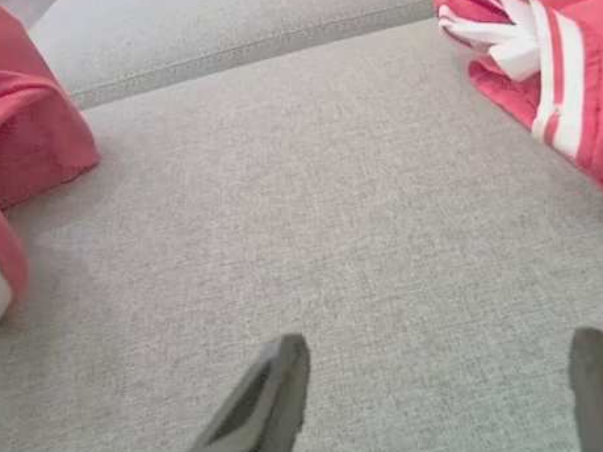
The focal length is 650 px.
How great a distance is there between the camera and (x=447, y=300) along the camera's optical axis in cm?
19.7

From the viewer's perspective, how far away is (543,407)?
15.9 centimetres

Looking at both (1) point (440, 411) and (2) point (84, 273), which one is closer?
(1) point (440, 411)

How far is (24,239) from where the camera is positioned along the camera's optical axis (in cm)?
29.6

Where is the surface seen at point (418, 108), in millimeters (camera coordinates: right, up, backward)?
(55, 55, -306)

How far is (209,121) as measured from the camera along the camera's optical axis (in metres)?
0.36

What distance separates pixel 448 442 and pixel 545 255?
0.244 ft

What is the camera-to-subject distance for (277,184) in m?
0.28

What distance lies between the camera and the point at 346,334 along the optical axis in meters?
0.20

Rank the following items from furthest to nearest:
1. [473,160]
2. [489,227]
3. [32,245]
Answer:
[32,245]
[473,160]
[489,227]

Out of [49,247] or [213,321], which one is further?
[49,247]

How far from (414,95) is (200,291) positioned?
0.15 m

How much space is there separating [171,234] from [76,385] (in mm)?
74

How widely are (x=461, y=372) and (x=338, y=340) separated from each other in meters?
0.04

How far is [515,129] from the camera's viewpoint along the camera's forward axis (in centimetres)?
26.6

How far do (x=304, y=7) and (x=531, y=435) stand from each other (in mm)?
575

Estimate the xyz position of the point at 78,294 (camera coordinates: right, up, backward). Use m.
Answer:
(-0.079, -0.026, -0.251)

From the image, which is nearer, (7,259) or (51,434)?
(51,434)

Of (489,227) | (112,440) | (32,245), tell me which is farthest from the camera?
(32,245)

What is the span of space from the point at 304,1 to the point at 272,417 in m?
0.63

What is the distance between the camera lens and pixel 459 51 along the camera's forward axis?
358 mm

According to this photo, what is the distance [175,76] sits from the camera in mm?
669

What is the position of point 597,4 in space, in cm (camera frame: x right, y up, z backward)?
(11.6, 8.8, -24.8)
